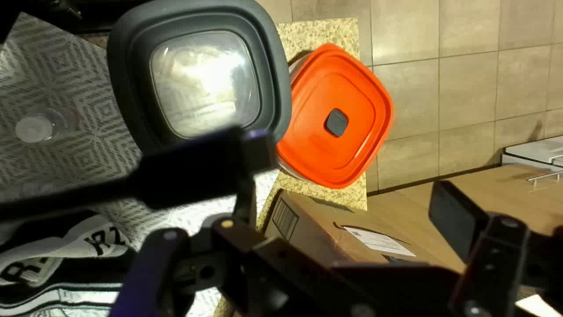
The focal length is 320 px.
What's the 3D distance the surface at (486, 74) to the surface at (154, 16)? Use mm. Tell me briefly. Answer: The straight-line distance between the surface at (486, 74) and the surface at (154, 16) is 1747 millimetres.
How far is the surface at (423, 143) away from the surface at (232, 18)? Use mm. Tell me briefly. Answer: From the surface at (423, 143) to the surface at (232, 18) it is 1459 millimetres.
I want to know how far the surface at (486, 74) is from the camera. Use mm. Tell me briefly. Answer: From the viewpoint of this photo, the surface at (486, 74) is 1606 millimetres away.
